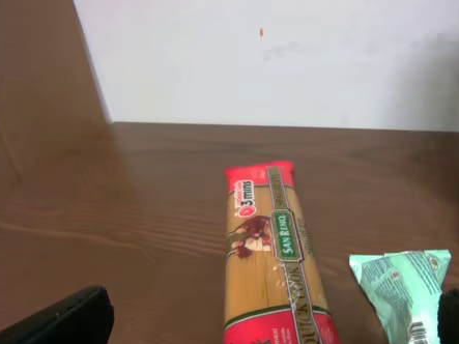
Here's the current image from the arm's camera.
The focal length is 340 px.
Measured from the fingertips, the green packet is 19.6 centimeters away.
